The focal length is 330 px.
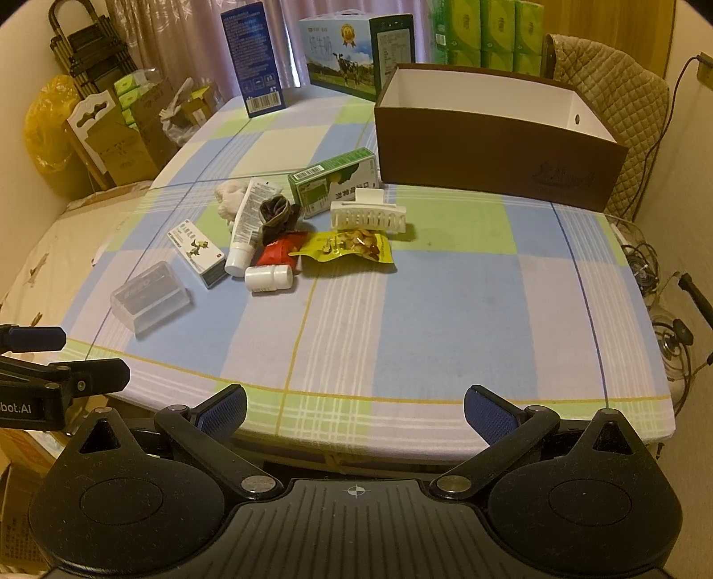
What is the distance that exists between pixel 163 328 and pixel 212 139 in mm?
487

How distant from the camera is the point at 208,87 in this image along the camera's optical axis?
0.96 m

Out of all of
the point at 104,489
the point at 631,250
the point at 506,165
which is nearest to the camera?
the point at 104,489

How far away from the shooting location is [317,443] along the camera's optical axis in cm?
25.3

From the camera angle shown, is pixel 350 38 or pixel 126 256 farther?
pixel 350 38

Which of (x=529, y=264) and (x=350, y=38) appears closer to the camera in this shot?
(x=529, y=264)

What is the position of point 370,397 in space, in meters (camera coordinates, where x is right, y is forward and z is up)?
(0.011, 0.270, -0.075)

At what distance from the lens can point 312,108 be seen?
635mm

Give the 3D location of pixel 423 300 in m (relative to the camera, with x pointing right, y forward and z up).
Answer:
(0.066, 0.320, 0.006)

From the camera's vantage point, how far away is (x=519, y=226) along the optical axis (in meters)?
0.37

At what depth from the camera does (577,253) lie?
1.098 ft

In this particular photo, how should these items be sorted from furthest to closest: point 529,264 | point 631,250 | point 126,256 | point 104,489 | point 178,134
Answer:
point 178,134
point 631,250
point 126,256
point 529,264
point 104,489

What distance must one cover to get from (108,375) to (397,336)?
0.23m

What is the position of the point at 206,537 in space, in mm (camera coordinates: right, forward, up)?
(-24, 40, -37)

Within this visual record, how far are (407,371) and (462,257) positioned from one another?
0.15 metres

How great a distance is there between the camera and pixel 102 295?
0.38 metres

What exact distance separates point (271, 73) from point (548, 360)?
2.380 ft

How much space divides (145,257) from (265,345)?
26.9 cm

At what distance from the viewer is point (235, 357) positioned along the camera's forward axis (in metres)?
0.31

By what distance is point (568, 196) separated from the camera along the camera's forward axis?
37.2 cm

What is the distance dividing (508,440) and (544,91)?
0.63m

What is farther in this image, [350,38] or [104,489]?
[350,38]

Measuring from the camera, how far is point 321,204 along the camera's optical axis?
0.41 m
